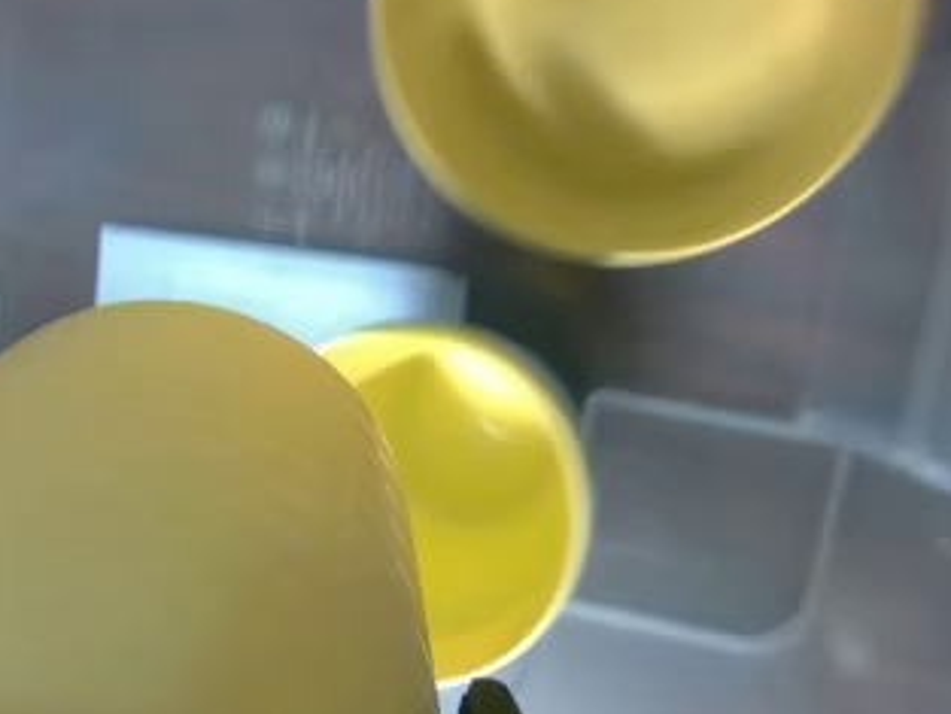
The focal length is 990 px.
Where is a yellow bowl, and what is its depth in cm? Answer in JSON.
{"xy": [648, 13], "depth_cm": 26.7}
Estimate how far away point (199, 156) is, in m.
0.316
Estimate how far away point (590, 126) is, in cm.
27.9
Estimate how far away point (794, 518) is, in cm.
29.4
